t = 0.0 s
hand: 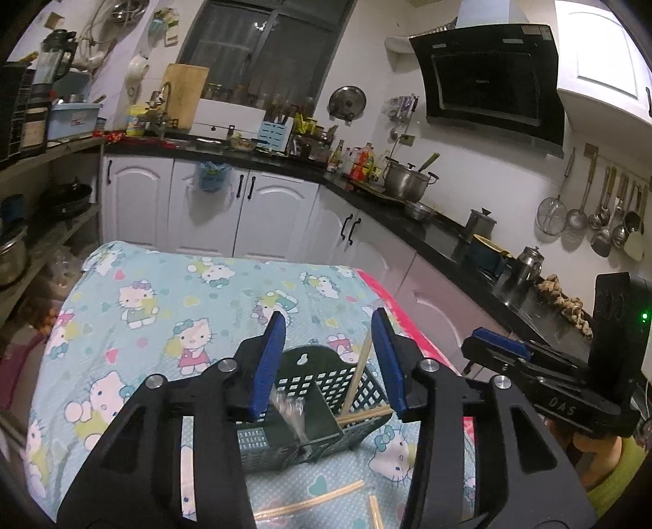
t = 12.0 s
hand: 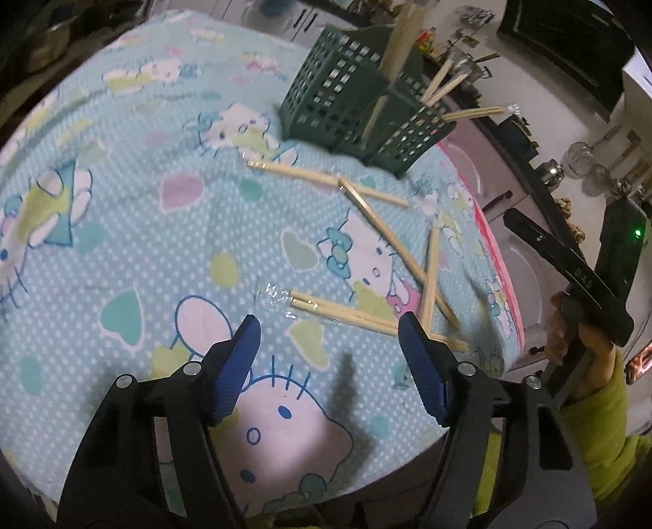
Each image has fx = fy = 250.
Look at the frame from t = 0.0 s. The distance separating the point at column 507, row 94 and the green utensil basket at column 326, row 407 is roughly 1.31 m.
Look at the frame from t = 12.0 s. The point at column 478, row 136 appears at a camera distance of 0.59 m.
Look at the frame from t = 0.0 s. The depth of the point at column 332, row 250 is 1.23 m.
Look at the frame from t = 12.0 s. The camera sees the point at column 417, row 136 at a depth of 0.26 m.
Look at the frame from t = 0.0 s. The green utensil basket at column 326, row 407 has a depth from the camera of 0.23 m.
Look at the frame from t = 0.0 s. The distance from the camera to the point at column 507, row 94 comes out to 0.72 m.
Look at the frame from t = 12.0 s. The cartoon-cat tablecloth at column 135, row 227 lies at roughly 0.11 m from the camera.
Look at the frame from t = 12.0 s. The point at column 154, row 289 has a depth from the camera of 0.11 m.
